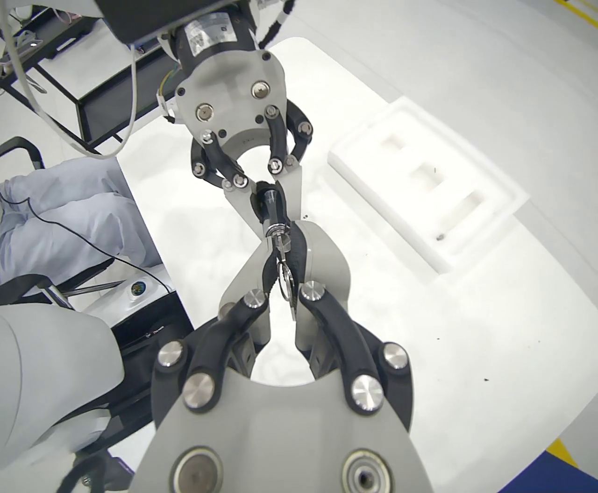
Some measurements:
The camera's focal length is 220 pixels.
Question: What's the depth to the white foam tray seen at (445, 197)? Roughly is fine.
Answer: about 0.39 metres

